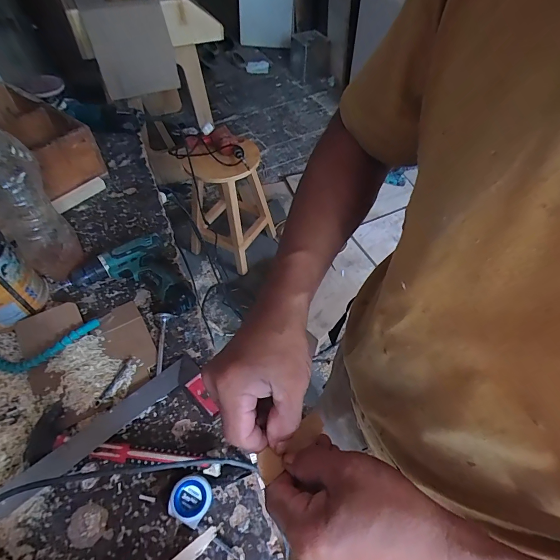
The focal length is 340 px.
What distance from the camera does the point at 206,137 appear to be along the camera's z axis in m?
1.329

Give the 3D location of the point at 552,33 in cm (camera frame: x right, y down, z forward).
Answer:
(11.5, -10.4, 14.5)

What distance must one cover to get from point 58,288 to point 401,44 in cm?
71.2

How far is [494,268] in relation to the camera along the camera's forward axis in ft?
0.585

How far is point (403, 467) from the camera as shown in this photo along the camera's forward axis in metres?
0.278

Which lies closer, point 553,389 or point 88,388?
point 553,389

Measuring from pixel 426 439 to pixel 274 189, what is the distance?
1.918m

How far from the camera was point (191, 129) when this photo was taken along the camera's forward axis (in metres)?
2.520

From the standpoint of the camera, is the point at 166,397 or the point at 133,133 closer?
the point at 166,397

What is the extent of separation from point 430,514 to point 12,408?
0.610 m

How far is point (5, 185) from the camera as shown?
509 millimetres

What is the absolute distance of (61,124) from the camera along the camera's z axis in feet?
2.848

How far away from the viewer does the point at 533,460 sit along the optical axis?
0.191m

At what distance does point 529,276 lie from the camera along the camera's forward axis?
165mm

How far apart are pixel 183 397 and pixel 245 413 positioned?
14.47 inches

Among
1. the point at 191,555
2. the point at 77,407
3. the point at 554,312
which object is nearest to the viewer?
the point at 554,312

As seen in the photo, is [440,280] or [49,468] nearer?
[440,280]

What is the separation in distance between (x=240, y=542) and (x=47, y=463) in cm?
28.8

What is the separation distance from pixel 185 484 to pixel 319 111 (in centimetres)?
252.2

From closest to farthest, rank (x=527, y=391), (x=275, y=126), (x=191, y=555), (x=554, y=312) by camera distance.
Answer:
(x=554, y=312)
(x=527, y=391)
(x=191, y=555)
(x=275, y=126)

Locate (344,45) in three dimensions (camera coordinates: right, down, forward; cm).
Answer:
(44.2, -159.7, 233.0)

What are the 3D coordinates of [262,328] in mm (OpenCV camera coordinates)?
(-13, 36, 253)

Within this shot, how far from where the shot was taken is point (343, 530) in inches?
7.49
